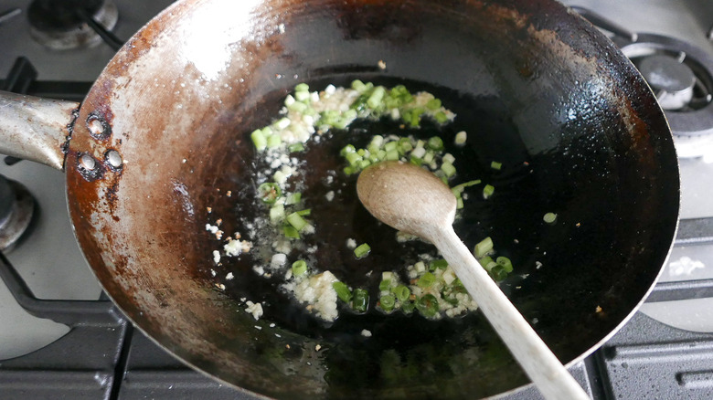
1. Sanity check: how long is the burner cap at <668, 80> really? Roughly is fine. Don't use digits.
Fifty-two millimetres
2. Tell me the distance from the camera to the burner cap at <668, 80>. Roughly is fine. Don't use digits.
Five hundred sixty-one millimetres
